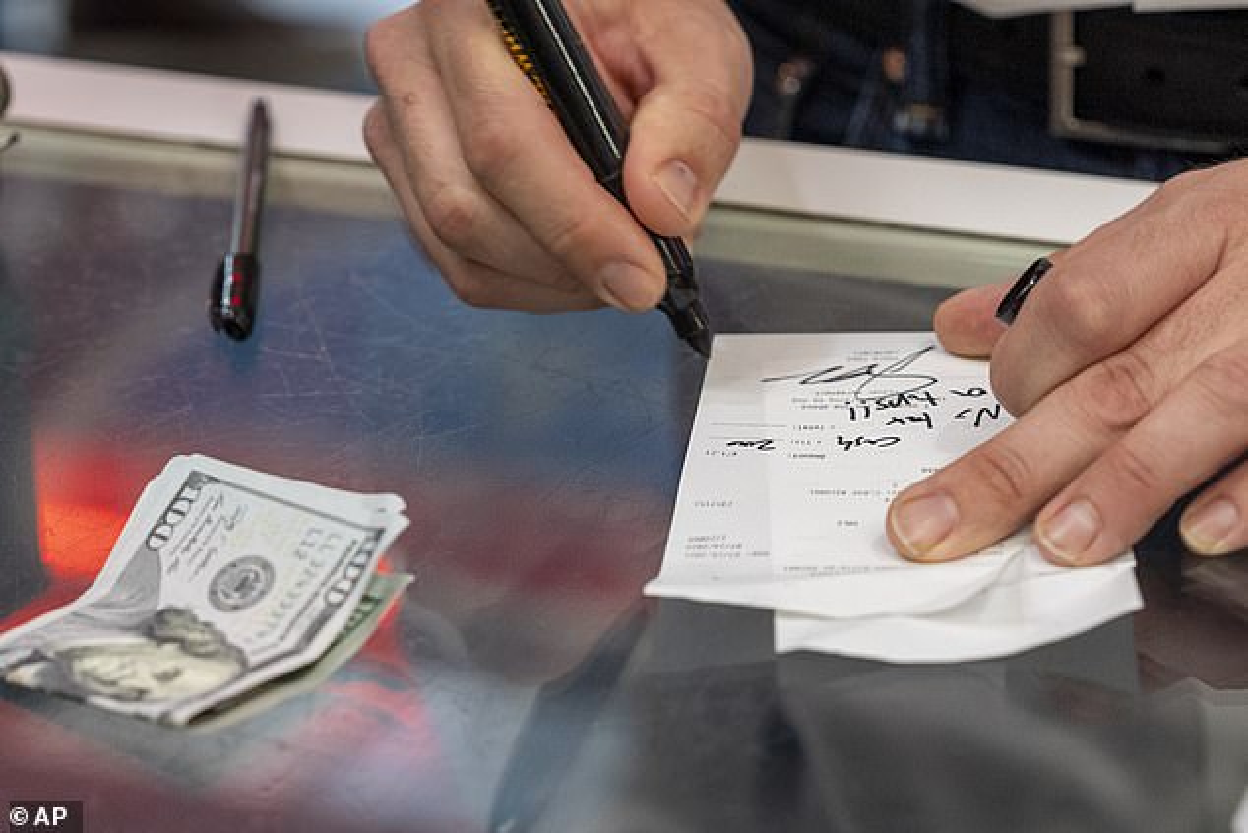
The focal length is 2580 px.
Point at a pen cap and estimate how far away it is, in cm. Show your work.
Position in the image: (235, 296)
Edges: (231, 337), (241, 255)
Size in pixels = sqrt((241 - 231)^2 + (337 - 255)^2) = 83 px
True size ≈ 3.2 cm
Depth = focal length * true size / size in pixels = 2580 * 3.2 / 83 = 99.5 cm
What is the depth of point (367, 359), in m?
0.97
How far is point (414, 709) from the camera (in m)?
0.78
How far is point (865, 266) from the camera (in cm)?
102.0
